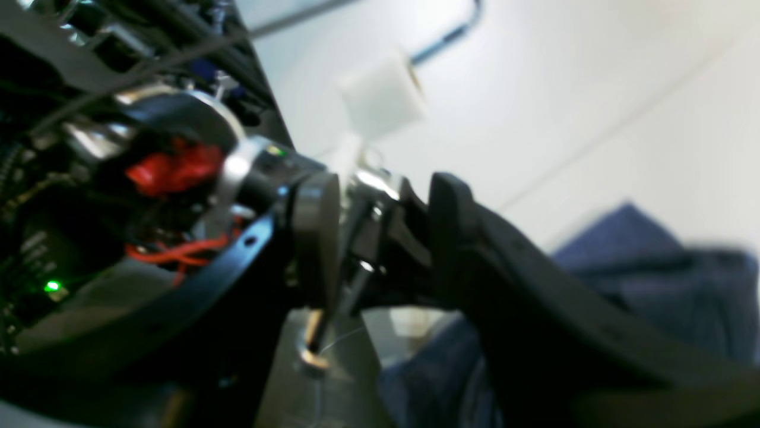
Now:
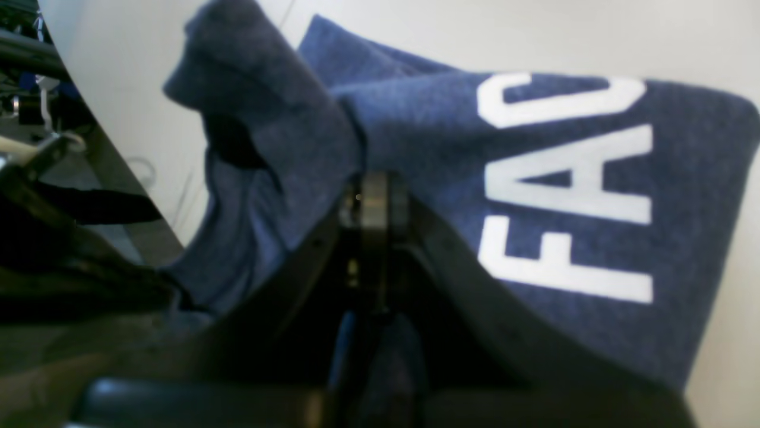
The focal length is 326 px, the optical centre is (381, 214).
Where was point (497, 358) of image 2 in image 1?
on the gripper
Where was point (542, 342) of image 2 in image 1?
on the gripper
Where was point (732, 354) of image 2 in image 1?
out of view
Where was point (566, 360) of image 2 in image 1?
on the gripper
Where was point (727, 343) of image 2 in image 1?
out of view
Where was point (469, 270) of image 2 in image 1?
on the gripper
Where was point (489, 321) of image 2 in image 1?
on the gripper
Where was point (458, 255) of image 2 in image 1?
on the gripper
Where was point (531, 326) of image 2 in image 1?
on the gripper
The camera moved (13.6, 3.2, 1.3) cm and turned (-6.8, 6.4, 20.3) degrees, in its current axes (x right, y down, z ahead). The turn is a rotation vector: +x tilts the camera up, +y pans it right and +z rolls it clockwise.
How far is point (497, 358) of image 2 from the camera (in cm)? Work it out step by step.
In image 1: it moves with the camera, so can't triangulate
Estimated depth ≈ 5.3 cm
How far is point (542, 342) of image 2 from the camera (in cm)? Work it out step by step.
In image 1: it moves with the camera, so can't triangulate
Estimated depth ≈ 5.5 cm
